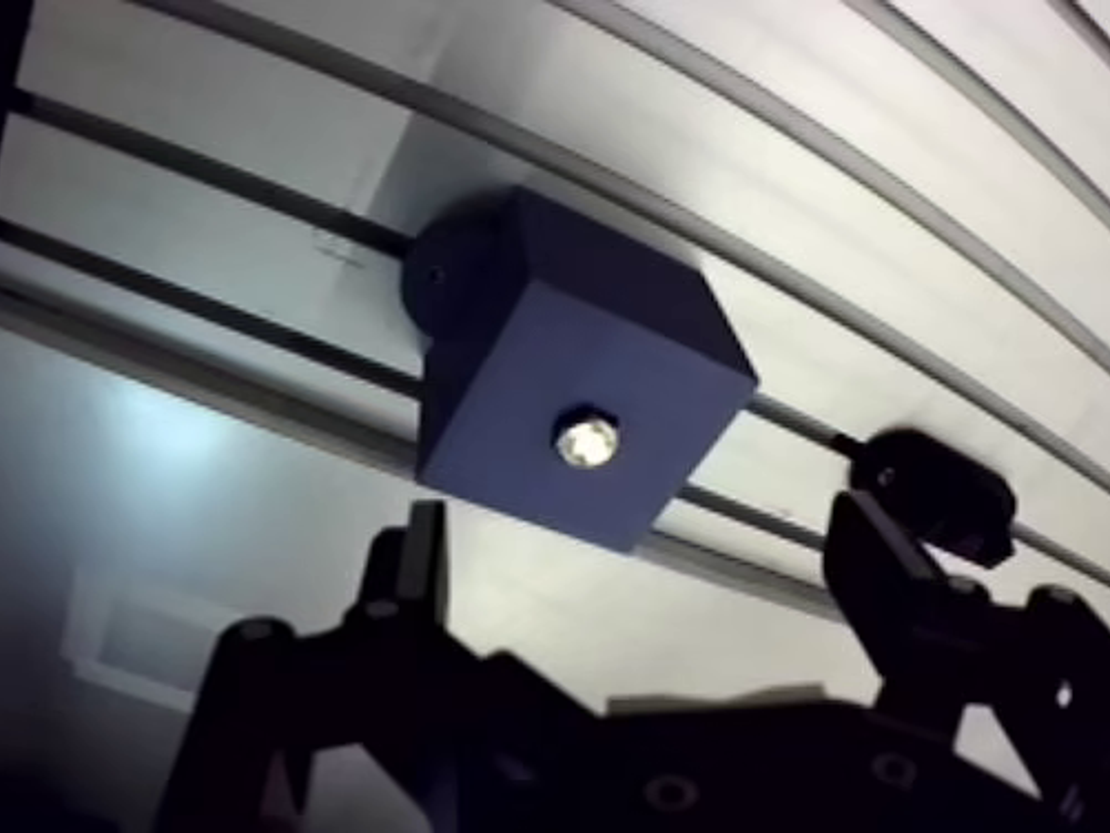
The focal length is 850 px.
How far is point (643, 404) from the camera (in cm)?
23.7
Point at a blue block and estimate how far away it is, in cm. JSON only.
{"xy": [572, 322], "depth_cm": 22.0}
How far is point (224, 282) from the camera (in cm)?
28.4
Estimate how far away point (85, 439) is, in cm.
30.6
